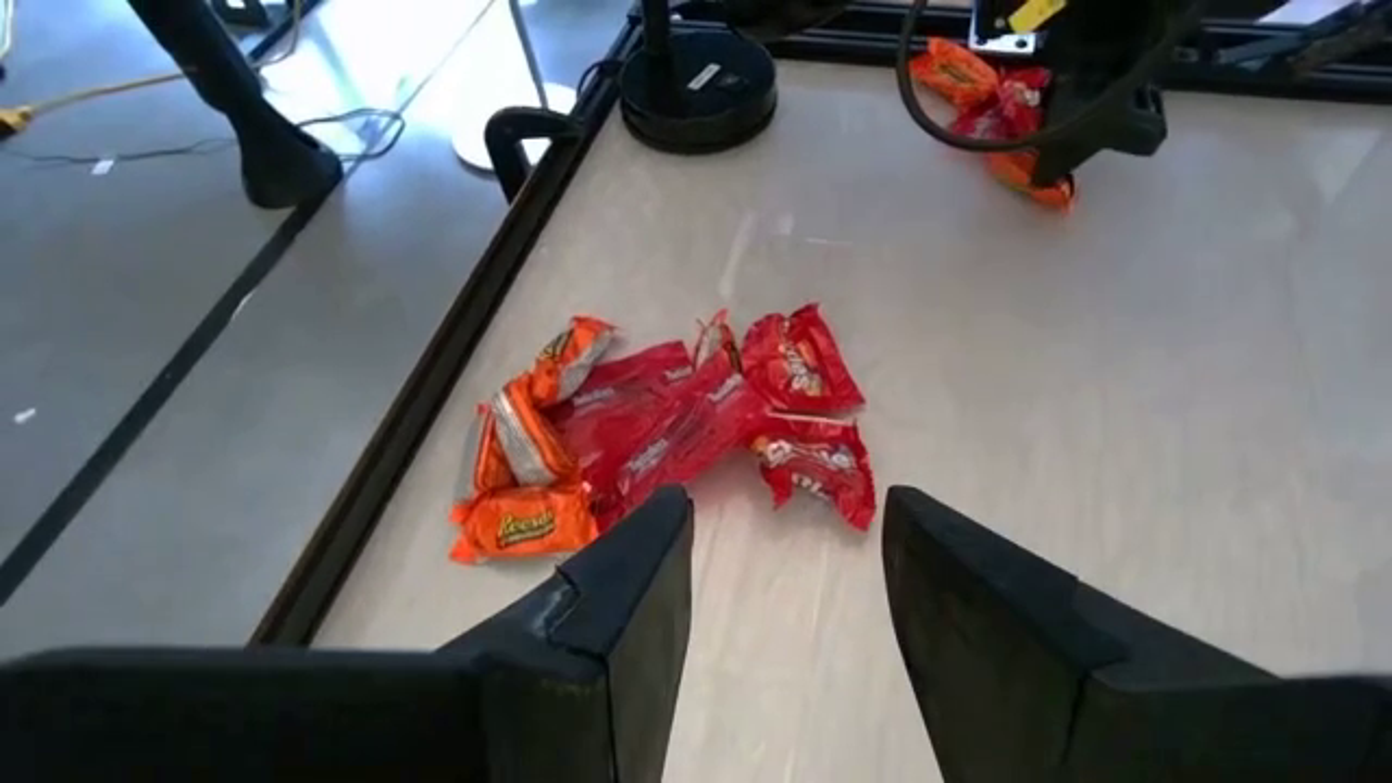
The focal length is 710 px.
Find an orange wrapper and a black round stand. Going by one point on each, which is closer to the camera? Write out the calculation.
Orange wrapper: at (529, 520), depth ≈ 36.6 cm
Black round stand: at (699, 90), depth ≈ 55.1 cm
Compare the depths: 36.6 < 55.1
Closer: orange wrapper
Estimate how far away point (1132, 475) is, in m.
0.370
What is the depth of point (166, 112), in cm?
233.8
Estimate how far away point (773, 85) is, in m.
0.547
